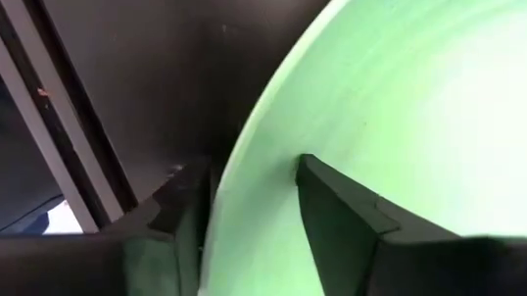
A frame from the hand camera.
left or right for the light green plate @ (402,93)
right
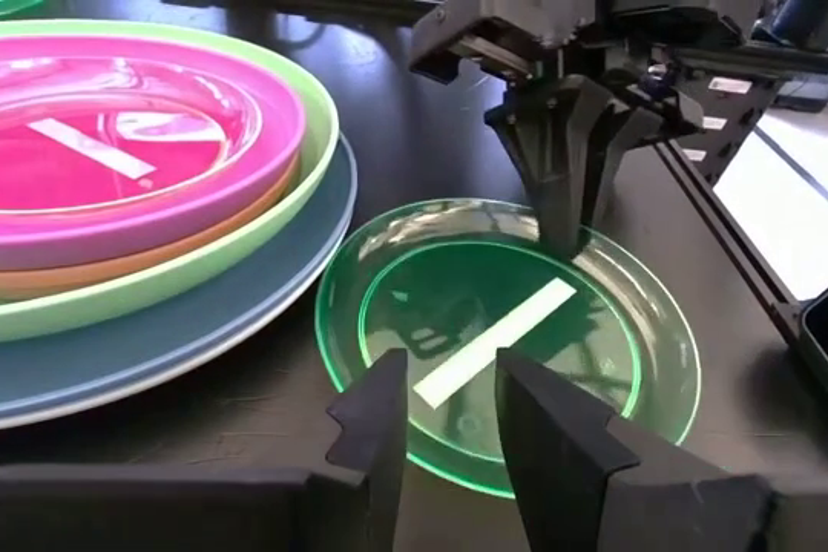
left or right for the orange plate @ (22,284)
left
